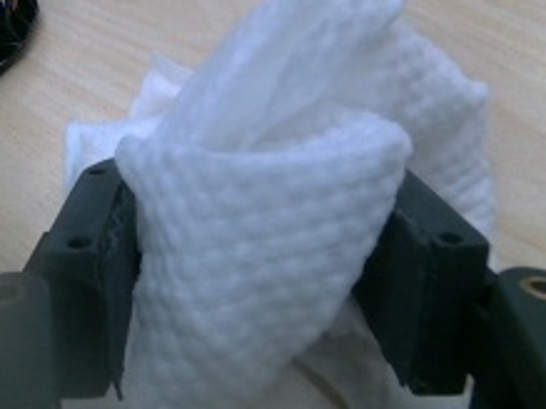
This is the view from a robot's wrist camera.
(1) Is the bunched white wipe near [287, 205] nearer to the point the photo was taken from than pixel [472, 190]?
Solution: yes
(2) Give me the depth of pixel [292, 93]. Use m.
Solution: Looking through the camera, pixel [292, 93] is about 0.083 m away.
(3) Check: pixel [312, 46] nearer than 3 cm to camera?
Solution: no
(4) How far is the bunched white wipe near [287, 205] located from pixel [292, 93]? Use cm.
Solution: The distance from the bunched white wipe near [287, 205] to pixel [292, 93] is 1.9 cm.
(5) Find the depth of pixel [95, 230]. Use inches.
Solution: Pixel [95, 230] appears at a camera distance of 2.6 in.
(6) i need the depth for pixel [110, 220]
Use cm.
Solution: Relative to the camera, pixel [110, 220] sits at a depth of 7.2 cm.
